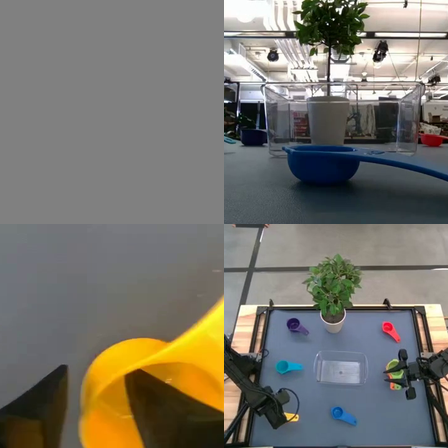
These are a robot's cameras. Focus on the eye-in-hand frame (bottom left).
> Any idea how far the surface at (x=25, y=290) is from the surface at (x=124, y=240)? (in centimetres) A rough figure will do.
6 centimetres
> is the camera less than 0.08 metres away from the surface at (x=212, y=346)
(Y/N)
N
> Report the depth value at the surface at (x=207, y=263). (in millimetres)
122 millimetres
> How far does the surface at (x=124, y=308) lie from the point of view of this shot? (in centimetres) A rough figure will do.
12 centimetres
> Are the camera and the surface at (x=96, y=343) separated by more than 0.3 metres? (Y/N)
N
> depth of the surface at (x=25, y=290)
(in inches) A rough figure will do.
4 inches
